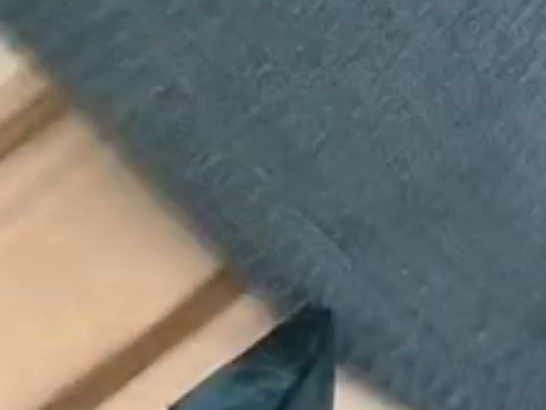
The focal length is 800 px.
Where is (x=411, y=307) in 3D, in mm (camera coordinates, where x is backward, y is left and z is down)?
(-109, -19, 14)

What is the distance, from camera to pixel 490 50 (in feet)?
0.354

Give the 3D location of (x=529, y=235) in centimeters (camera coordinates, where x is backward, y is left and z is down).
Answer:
(-10.9, -3.6, 0.4)

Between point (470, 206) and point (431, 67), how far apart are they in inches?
0.77

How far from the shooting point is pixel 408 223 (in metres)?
0.108

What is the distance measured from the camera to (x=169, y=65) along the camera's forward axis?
0.102 metres

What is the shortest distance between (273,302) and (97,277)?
2.2 centimetres

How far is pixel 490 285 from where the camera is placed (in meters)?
0.109

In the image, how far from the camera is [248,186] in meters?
0.105

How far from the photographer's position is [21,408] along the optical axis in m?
0.106

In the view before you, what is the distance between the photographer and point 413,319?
109 mm

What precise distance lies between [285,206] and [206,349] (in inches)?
0.84

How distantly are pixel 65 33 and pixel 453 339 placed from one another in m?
0.063

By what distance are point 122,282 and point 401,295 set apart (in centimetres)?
3.6

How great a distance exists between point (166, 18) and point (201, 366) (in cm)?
4.4

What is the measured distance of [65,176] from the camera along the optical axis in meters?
0.103

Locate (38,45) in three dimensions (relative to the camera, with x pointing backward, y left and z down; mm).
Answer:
(-100, 27, -19)

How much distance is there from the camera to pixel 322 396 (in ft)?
0.321
